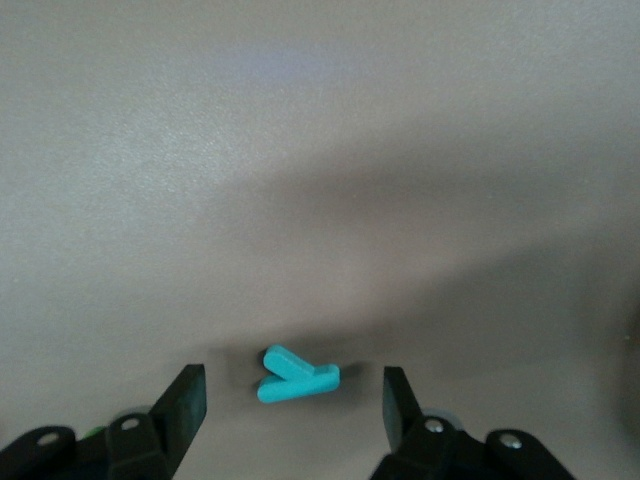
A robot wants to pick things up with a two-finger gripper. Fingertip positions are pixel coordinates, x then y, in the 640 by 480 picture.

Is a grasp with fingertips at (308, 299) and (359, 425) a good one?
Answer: Yes

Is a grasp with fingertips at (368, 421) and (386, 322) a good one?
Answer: No

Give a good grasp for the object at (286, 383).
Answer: [[223, 362], [378, 384]]

